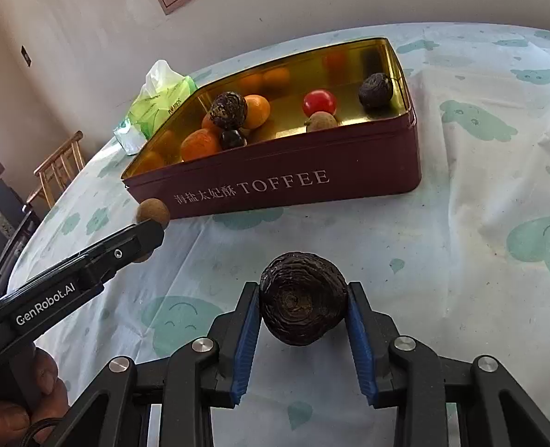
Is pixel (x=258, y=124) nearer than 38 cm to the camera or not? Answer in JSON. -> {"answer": true}
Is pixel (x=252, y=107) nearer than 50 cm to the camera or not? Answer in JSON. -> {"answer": true}
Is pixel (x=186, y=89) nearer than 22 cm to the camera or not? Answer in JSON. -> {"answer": false}
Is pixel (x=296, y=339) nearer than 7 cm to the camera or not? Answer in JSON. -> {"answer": false}
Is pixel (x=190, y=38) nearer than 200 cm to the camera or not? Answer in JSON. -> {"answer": true}
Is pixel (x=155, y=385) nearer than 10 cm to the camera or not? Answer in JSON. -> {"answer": true}
